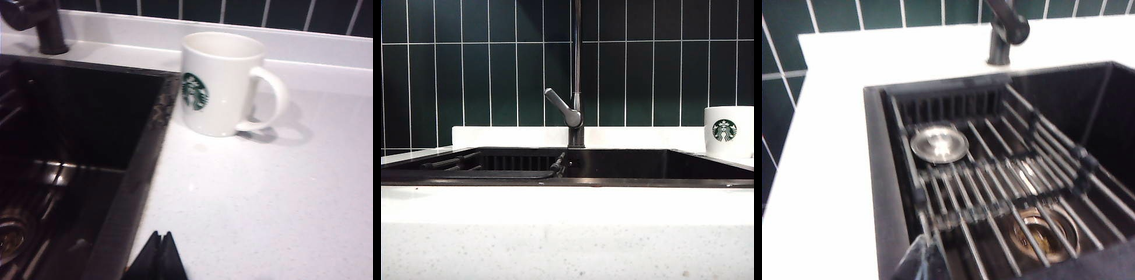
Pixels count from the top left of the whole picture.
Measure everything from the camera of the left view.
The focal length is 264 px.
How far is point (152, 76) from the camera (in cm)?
40.6
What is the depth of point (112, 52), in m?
0.49
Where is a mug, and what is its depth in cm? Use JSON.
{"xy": [224, 84], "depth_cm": 25.1}
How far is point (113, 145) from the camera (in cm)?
48.8
